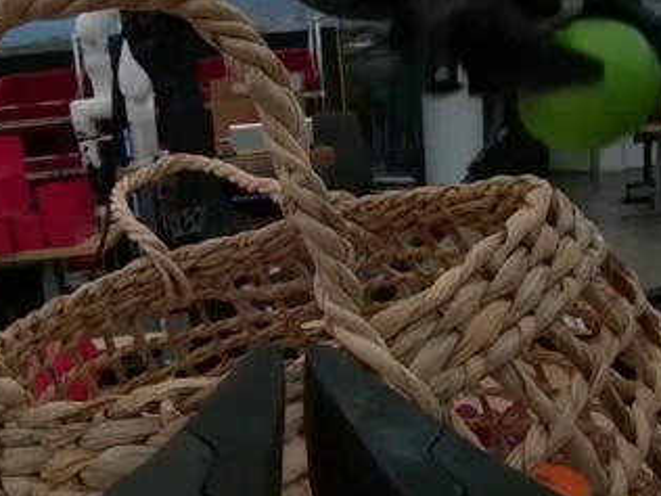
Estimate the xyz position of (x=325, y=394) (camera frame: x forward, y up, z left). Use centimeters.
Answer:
(8.9, -1.9, 0.1)

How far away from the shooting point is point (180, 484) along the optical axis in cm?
6.0

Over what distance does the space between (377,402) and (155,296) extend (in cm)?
24.1

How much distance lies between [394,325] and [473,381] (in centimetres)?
2.0

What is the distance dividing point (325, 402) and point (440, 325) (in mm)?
62

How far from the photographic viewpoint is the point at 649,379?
18.3cm

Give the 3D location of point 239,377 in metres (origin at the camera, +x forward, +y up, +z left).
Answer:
(0.088, -0.017, 0.012)

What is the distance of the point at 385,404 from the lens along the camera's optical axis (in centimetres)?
8.2

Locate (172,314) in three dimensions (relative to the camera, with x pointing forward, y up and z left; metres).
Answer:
(0.319, -0.032, 0.076)

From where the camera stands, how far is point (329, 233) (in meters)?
0.130

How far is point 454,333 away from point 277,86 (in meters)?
0.064

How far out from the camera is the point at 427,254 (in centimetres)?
31.2

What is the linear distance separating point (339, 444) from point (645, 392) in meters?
0.124

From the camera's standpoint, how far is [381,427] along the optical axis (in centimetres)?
7.6

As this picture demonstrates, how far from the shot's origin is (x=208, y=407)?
78 mm

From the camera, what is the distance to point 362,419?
3.10 inches

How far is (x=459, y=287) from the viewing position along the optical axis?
153mm

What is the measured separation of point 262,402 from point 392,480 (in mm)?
20
